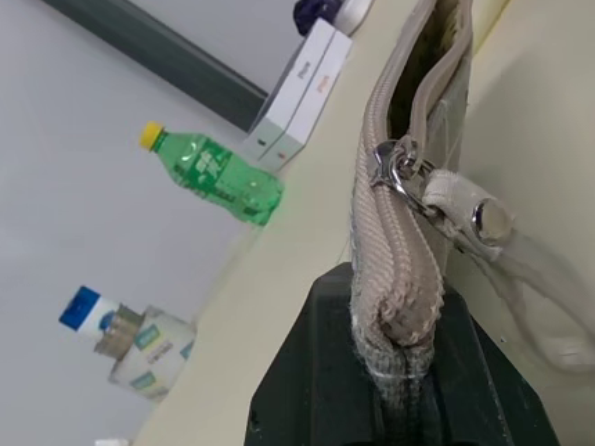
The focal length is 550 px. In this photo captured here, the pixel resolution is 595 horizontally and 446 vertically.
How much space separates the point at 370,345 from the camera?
6.3cm

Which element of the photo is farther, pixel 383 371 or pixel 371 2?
pixel 371 2

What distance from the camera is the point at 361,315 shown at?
65 mm

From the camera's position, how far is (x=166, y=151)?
0.56m

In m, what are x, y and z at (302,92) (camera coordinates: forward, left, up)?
(0.626, -0.006, 0.148)

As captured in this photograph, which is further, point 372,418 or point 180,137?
point 180,137

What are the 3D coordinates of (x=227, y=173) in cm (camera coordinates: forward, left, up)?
(56.2, 7.0, 5.0)

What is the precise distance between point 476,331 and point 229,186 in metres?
0.51

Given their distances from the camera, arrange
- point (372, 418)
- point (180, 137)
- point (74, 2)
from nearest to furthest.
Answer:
point (372, 418), point (180, 137), point (74, 2)

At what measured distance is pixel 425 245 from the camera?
7.2 centimetres

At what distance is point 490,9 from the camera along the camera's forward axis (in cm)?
30.7

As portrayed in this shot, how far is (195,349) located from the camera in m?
0.57

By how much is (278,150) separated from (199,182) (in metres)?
0.12

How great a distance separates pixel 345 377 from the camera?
0.205ft

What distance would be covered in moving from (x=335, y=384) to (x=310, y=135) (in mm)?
564

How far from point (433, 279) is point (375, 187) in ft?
0.06

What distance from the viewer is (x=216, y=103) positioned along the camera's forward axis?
1009mm

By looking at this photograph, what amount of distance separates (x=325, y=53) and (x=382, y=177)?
0.61 m

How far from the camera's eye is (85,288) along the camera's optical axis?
578mm

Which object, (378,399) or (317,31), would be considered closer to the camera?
(378,399)

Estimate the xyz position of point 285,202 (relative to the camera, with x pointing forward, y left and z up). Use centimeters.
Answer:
(55.8, 1.2, 2.0)

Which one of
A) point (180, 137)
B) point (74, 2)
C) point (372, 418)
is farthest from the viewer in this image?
point (74, 2)
